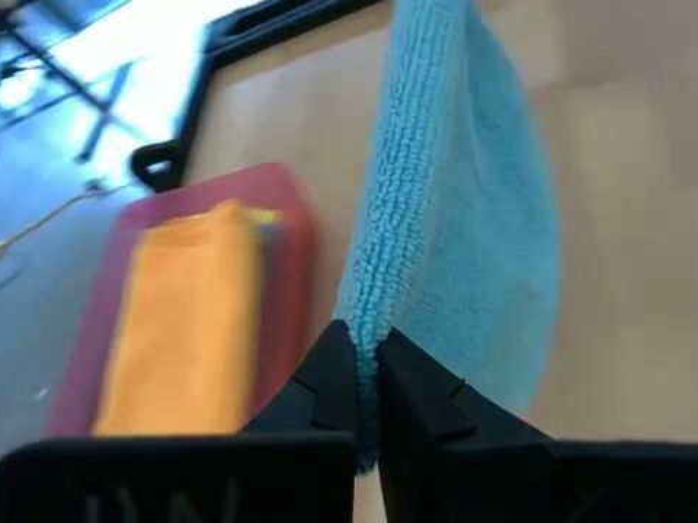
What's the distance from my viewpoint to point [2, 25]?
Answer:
About 2.02 metres
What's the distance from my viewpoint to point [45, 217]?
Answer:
About 2.56 metres
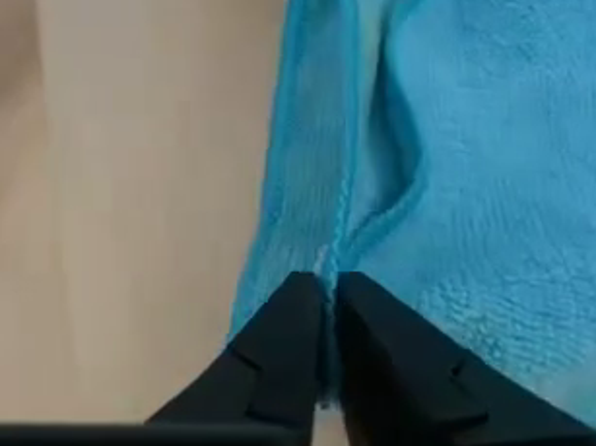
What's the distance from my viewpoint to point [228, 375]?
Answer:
About 0.07 metres
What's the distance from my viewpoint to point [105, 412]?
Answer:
About 0.18 metres
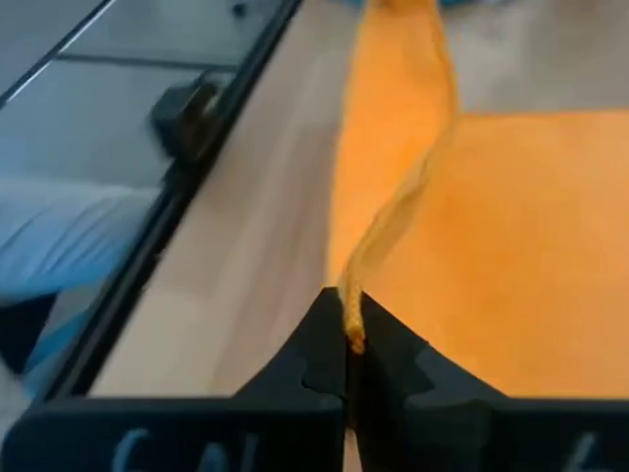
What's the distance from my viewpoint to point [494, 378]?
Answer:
About 0.23 metres
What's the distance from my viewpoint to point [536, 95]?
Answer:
About 0.38 metres
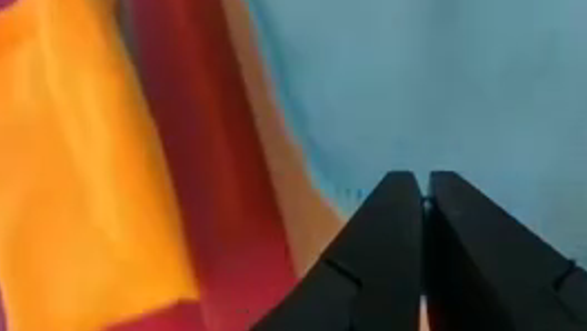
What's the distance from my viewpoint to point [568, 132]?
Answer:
About 0.26 metres
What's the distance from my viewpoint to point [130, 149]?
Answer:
About 0.31 metres
